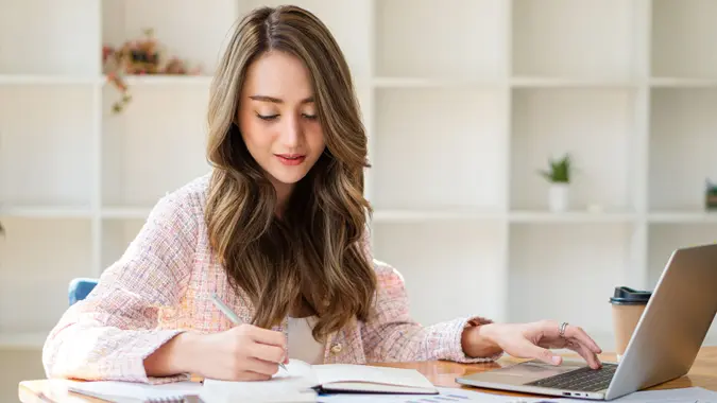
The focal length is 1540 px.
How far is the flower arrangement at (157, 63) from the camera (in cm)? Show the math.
Opposite edges: (111, 110), (200, 67)
True size: about 23.3 cm
Size in the image = sqrt((200 - 111)^2 + (110 - 67)^2) = 99 px
Distance = focal length * true size / size in the image = 1540 * 23.3 / 99 = 362.4 cm
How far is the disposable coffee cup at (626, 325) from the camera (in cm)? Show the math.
Opposite edges: (649, 291), (617, 359)
True size: about 11.0 cm
Size in the image = sqrt((649 - 617)^2 + (359 - 291)^2) = 75 px
Distance = focal length * true size / size in the image = 1540 * 11.0 / 75 = 225.9 cm
